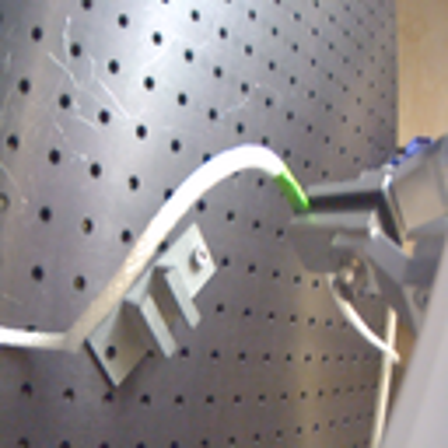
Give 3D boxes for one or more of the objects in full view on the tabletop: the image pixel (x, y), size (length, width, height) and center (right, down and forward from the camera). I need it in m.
- gray metal bracket: [162, 295]; [0.089, 0.032, 0.029]; [-0.036, 0.037, 0.212] m

